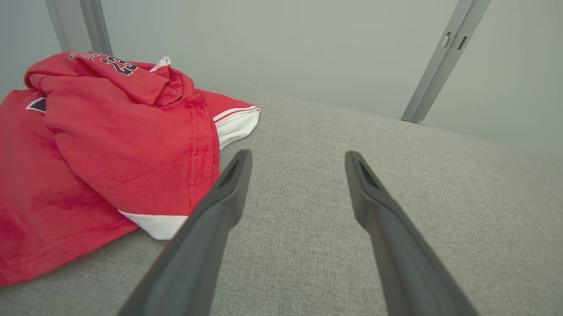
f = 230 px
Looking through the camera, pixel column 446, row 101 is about 26.5 inches away.
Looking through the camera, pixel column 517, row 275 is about 7.9 inches away.
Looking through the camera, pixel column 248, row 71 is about 28.1 inches away.
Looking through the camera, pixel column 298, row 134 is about 12.7 inches away.
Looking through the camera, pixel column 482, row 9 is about 20.2 inches away.
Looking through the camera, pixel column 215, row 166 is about 8.6 inches away.
